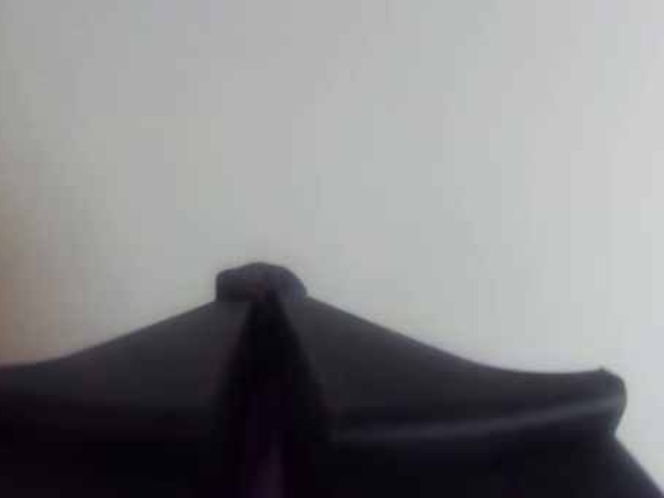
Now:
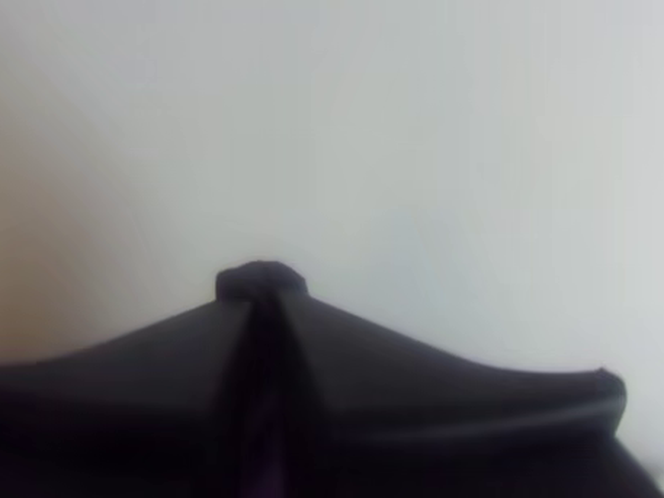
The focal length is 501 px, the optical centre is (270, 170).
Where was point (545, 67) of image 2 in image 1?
[502, 260]
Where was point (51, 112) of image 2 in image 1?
[85, 295]
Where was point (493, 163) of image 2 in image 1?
[461, 341]
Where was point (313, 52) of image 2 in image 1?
[308, 261]
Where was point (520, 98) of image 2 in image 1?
[482, 287]
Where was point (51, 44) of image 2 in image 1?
[84, 238]
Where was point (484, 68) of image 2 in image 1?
[450, 267]
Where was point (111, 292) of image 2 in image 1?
hidden
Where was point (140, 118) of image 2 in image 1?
[164, 308]
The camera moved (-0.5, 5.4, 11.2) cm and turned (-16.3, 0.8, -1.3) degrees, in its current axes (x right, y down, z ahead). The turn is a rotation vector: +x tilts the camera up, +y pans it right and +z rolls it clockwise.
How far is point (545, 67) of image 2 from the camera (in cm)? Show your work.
Same point in image 1: (502, 260)
Lens distortion: too large to triangulate
Estimated depth ≈ 40.2 cm
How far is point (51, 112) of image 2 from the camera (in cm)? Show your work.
Same point in image 1: (85, 295)
Lens distortion: too large to triangulate
Estimated depth ≈ 59.6 cm
